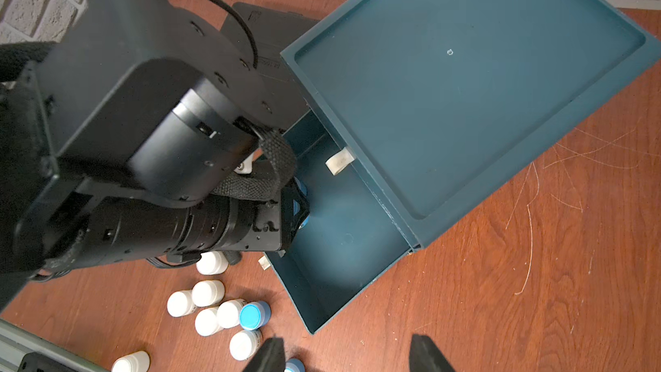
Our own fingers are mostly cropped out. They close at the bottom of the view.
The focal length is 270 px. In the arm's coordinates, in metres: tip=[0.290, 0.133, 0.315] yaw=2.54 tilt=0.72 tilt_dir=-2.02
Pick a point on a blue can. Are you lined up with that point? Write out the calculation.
Blue can: pixel (254, 313)
Spot straight below the gripper: (382, 293)
Offset right in the picture ≈ -0.176 m
Offset up in the picture ≈ -0.026 m
Picture right, in the arm's axes = (cos(yaw), sin(yaw)) = (cos(2.54), sin(2.54)) = (-0.824, 0.566)
Picture up, in the arm's axes = (-sin(yaw), cos(yaw)) = (-0.566, -0.824)
Move = offset right * picture right + offset up * picture up = -0.176 * (-0.824, 0.566) + (-0.026) * (-0.566, -0.824) = (0.160, -0.078) m
Target = tip + move = (0.290, 0.133) + (0.160, -0.078) = (0.450, 0.055) m
Distance to move = sqrt(0.160^2 + (-0.078)^2) = 0.178 m
Lined up (within 0.02 m)? 0.178 >= 0.02, so no
